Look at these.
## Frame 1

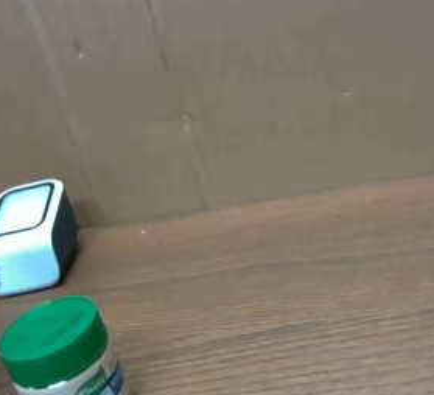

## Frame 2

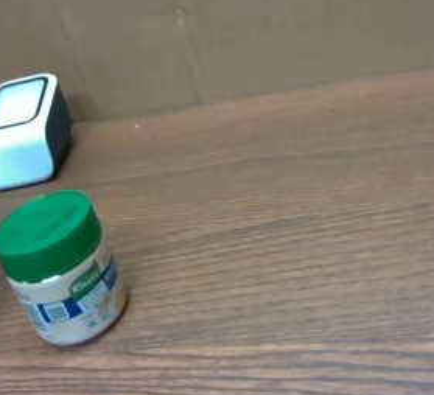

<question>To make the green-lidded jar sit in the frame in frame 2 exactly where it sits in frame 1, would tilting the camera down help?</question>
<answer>no</answer>
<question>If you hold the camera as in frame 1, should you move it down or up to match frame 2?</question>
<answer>down</answer>
